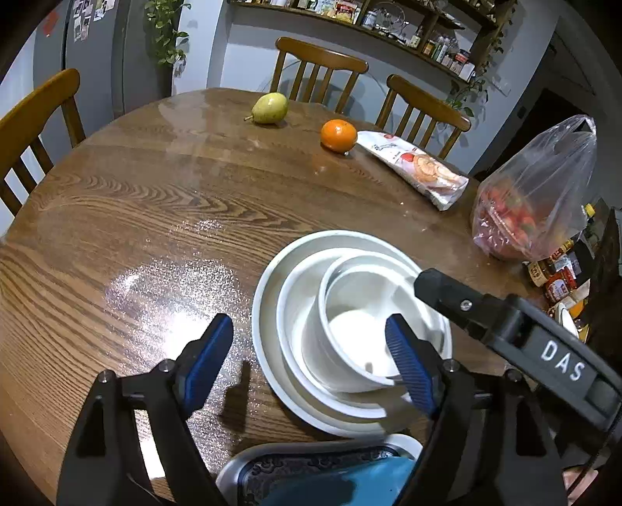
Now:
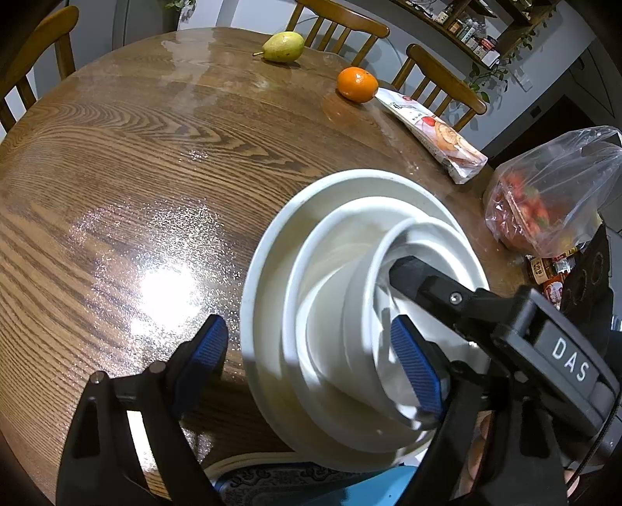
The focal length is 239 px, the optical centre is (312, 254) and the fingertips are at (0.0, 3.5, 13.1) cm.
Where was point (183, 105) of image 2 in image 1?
[191, 178]
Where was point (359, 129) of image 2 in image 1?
[342, 179]
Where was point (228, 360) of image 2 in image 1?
[250, 379]
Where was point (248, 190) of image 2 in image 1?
[254, 249]
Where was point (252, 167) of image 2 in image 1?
[255, 229]
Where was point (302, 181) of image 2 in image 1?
[295, 237]
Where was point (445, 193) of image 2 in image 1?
[429, 222]
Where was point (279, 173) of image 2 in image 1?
[277, 232]
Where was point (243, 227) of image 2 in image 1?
[252, 279]
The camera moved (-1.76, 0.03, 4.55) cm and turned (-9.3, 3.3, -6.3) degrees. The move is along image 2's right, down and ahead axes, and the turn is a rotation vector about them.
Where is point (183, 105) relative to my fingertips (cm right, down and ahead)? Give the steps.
Same point in image 1: (191, 178)
Lens distortion: too large to triangulate
Estimated depth ≈ 16.9 cm
Right of the camera ≈ -12.3 cm
Down from the camera ≈ -14.1 cm
Offset = (right, down, depth) - fingertips = (-12.3, -14.1, 16.9) - (0.0, 3.5, 13.1) = (-12.3, -17.6, 3.8) cm
If I closed now, would that point be between the fingertips? no
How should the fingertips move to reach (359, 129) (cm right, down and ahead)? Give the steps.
Same point in image 1: (342, 179)
Lens distortion: too large to triangulate
Estimated depth ≈ 25.9 cm
Right of the camera ≈ 5.7 cm
Down from the camera ≈ -15.3 cm
Offset = (right, down, depth) - fingertips = (5.7, -15.3, 25.9) - (0.0, 3.5, 13.1) = (5.7, -18.8, 12.8) cm
If I closed now, would that point be between the fingertips? no
